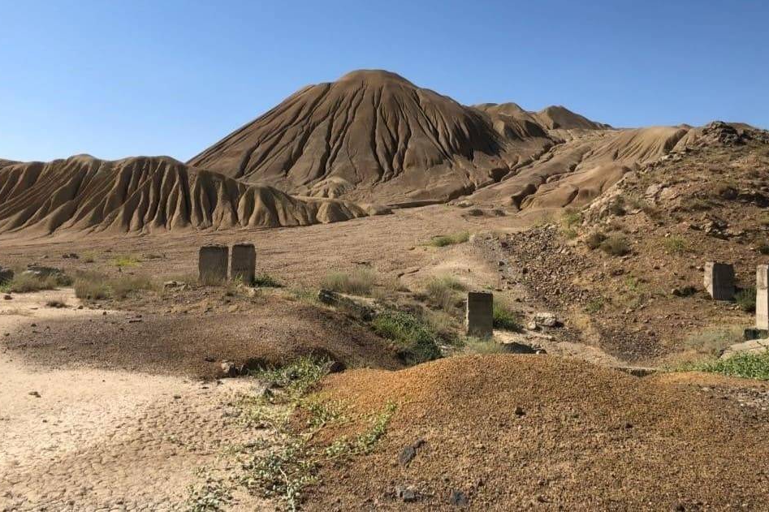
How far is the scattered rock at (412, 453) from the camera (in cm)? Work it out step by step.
Edges: (421, 438), (400, 464)
True size ~ 23.5 cm
Size in pixels = sqrt((421 - 400)**2 + (464 - 438)**2) = 33 px
Focal length ~ 650 px
Distance = focal length * true size / size in pixels = 650 * 23.5 / 33 = 462.9 cm
